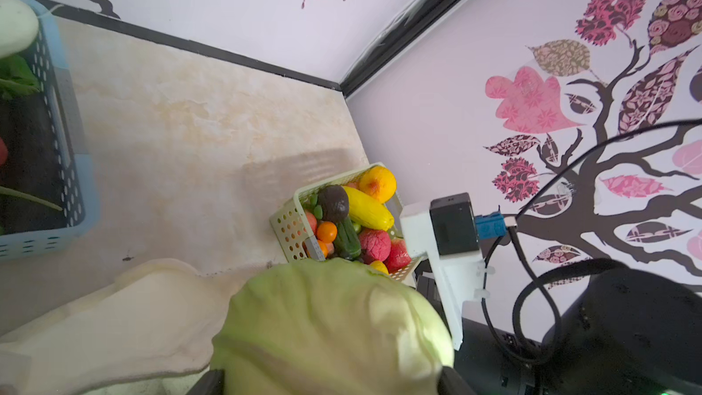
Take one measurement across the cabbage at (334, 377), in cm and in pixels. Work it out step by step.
Actual span ≈ 6.1 cm
Endpoints: (225, 377), (437, 377)
Apparent span = 437 − 225 = 212 px
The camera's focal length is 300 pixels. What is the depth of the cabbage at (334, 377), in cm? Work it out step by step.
Depth = focal length × actual span / apparent span = 300 × 6.1 / 212 = 8.6 cm
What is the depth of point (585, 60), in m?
0.532
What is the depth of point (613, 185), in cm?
53.1
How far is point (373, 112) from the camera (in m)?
0.805
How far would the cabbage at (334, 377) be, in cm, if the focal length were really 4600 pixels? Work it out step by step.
Depth = focal length × actual span / apparent span = 4600 × 6.1 / 212 = 132.4 cm
